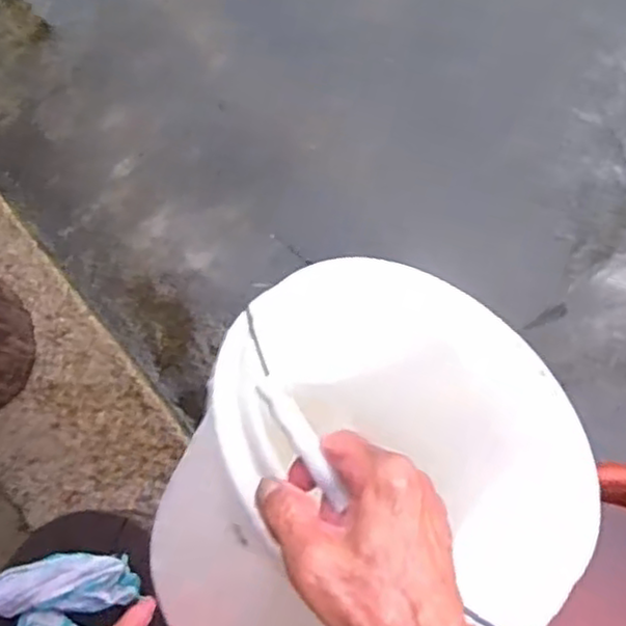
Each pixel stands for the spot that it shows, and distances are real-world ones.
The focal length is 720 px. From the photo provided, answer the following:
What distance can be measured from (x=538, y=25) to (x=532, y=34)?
0.081 feet

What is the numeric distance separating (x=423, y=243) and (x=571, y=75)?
440 mm

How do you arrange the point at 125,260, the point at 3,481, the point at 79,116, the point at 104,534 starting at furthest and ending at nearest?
the point at 79,116, the point at 125,260, the point at 3,481, the point at 104,534

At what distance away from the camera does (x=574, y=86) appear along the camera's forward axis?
1.405 metres

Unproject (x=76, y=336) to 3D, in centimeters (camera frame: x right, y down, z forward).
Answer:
(-41.3, 4.0, 124.0)

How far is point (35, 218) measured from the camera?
138.8 cm

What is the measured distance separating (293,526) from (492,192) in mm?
1183

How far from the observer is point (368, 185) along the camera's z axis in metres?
1.407

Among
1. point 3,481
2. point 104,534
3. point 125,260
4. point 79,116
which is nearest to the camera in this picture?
point 104,534

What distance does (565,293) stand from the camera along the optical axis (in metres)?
1.365

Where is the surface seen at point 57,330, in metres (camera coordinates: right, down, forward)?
(-0.450, 0.029, 1.248)

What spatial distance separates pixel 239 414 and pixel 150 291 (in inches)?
37.75

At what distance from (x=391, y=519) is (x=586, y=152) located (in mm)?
1259

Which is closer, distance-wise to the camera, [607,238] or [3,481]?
[3,481]

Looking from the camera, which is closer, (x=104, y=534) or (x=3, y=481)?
(x=104, y=534)

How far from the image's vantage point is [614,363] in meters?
1.344

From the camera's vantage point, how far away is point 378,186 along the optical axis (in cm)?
140.6

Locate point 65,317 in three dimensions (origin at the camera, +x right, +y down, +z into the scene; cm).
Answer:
(-43.5, 0.5, 124.8)

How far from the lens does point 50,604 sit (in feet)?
2.866

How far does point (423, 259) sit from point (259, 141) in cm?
41.6

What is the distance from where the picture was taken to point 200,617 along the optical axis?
569 mm

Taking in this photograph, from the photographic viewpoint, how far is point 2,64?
1538 mm

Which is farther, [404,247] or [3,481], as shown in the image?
[404,247]
